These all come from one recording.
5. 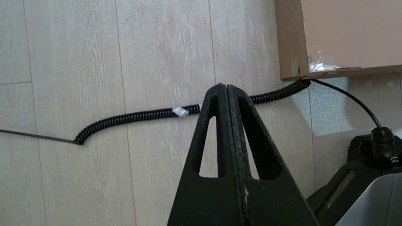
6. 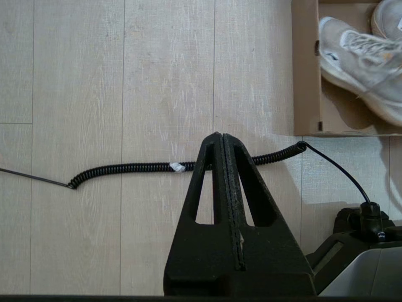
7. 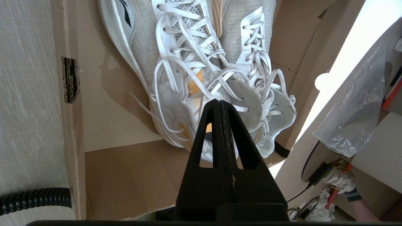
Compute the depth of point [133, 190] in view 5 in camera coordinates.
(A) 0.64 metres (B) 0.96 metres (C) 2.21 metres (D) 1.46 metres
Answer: A
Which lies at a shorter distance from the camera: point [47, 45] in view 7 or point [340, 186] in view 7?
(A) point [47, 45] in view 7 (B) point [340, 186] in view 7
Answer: A
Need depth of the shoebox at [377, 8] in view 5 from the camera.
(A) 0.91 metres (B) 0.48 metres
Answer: B
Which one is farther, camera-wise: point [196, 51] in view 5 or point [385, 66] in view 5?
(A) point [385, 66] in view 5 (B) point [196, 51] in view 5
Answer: B
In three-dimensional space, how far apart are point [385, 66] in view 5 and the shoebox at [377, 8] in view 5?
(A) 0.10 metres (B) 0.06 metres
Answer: A
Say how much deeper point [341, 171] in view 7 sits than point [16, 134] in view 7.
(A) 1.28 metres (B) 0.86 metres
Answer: B
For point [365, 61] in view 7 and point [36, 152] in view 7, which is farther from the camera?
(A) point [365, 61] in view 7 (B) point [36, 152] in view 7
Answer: A
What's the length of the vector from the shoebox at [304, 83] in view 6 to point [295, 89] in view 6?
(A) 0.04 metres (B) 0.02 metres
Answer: A
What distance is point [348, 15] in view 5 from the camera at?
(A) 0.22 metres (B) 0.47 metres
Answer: B
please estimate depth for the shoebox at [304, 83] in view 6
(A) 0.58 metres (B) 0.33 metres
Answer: A
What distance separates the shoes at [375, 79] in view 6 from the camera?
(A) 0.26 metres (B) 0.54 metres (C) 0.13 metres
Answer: B
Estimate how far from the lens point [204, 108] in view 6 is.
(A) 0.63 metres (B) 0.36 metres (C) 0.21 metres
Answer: A
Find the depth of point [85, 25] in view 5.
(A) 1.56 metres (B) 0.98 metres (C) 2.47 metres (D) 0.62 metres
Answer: D
